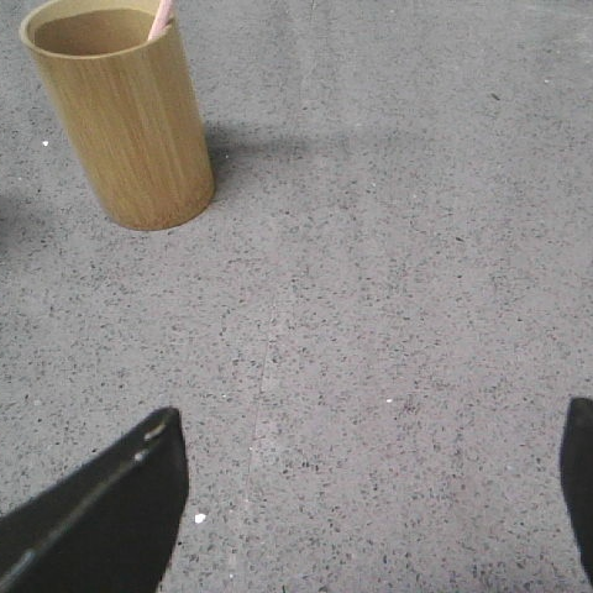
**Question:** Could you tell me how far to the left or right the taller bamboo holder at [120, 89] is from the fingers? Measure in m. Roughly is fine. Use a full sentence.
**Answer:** The horizontal offset in the image from the tool tip to the taller bamboo holder at [120, 89] is 0.14 metres to the left.

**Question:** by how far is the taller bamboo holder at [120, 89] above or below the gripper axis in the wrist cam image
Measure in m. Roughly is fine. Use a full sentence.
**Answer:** Aligning the fingers with the taller bamboo holder at [120, 89], as seen in the wrist camera, takes a vertical move of 0.05 metres up.

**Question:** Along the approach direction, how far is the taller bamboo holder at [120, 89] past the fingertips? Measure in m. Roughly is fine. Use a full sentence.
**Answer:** The approach-axis offset between the TCP and the taller bamboo holder at [120, 89] is 0.25 metres.

